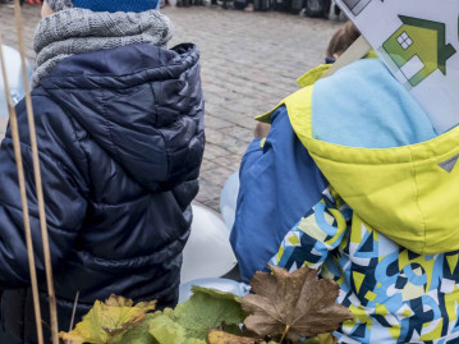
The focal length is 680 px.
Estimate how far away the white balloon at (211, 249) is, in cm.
253.5
